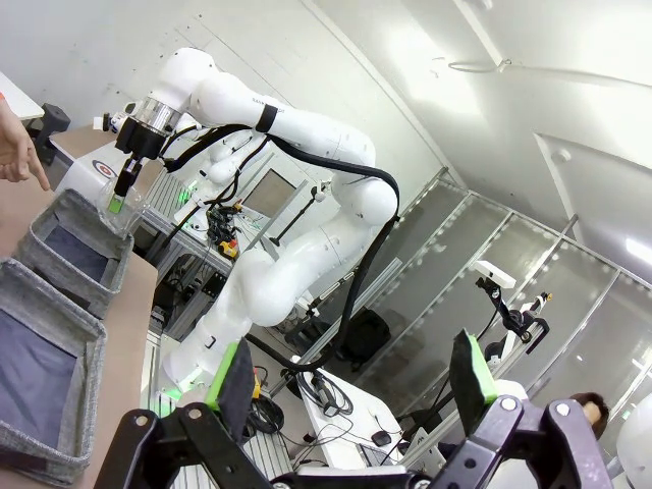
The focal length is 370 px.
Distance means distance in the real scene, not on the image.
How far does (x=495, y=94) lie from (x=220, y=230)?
206.5 centimetres

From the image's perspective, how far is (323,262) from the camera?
83.3 centimetres

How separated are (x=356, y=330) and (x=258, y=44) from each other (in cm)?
272.5

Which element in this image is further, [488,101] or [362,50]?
[362,50]

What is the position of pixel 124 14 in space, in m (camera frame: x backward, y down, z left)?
(-2.434, -2.100, 1.827)

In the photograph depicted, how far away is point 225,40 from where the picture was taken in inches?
112.53

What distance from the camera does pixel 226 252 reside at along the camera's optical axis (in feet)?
6.644

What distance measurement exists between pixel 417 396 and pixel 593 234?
1984 mm

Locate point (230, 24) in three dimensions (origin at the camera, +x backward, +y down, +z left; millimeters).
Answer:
(-2806, -2030, 895)

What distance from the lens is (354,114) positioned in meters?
3.533

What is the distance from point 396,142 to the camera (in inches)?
149.20

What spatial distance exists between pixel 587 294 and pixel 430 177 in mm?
2343

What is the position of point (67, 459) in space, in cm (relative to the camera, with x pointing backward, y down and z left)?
(-27.6, 22.3, 28.1)

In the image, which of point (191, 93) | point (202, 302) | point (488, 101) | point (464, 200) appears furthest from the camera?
point (464, 200)

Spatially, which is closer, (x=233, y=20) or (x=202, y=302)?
(x=202, y=302)

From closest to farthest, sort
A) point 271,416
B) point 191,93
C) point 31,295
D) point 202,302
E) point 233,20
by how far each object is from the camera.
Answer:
point 31,295 → point 191,93 → point 271,416 → point 202,302 → point 233,20

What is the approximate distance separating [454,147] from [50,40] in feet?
13.516

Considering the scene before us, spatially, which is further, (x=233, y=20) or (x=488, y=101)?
(x=233, y=20)

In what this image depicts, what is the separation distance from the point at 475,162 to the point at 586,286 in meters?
1.703

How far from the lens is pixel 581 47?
1.314 m

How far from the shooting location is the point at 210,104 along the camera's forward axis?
593mm

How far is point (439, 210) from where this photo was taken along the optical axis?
12.858 feet

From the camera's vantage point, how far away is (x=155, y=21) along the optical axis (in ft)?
8.438
